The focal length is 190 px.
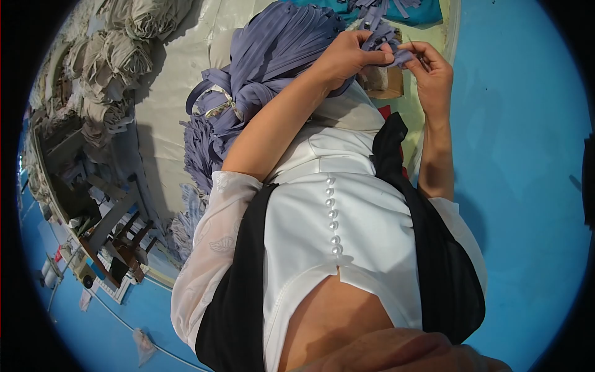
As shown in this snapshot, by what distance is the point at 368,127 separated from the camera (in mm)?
364

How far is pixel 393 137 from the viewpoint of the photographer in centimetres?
36.6

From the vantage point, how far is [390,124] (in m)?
0.380

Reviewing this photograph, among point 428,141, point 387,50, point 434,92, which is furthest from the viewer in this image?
point 428,141

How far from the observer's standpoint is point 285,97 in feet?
0.814

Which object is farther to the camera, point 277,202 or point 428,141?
point 428,141

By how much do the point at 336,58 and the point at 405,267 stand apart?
270 millimetres

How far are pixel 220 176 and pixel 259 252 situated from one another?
5.64 inches

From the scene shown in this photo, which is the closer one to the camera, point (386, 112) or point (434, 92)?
point (434, 92)

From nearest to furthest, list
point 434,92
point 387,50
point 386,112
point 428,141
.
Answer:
1. point 434,92
2. point 387,50
3. point 428,141
4. point 386,112

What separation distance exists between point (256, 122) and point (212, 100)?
0.461 ft

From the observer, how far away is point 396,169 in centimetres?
33.8

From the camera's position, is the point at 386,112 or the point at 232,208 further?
the point at 386,112

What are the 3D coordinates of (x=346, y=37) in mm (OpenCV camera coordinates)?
(55, -211, 216)

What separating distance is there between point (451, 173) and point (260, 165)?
0.344 metres

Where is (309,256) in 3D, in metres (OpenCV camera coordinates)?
(0.001, 0.073, 0.176)

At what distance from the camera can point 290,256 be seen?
175 mm

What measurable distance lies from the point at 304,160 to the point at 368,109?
0.174 meters

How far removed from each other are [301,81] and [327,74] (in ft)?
0.128

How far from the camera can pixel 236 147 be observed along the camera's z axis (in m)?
0.281

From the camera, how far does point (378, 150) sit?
33.5cm

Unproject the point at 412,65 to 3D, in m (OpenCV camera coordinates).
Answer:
(0.155, -0.174, 0.215)

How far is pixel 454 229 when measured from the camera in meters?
0.233
